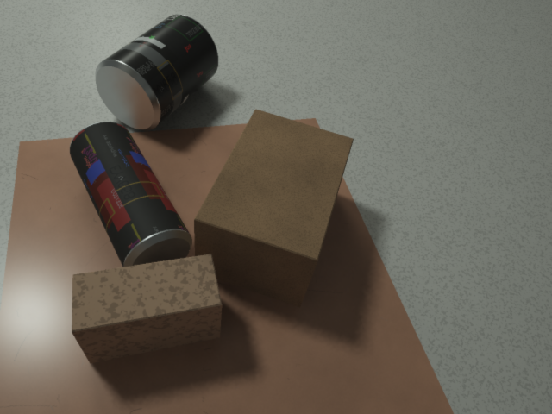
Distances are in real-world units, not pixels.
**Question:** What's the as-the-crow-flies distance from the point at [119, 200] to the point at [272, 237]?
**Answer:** ~11.8 centimetres

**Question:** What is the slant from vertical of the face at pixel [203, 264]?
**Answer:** ~90°

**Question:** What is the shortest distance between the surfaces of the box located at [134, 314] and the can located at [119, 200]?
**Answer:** ~1.2 centimetres

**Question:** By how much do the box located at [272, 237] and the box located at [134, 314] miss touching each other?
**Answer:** ~1.1 centimetres

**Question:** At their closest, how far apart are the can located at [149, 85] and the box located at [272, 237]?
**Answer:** ~8.6 centimetres

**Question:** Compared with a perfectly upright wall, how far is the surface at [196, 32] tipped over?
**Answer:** ~61°

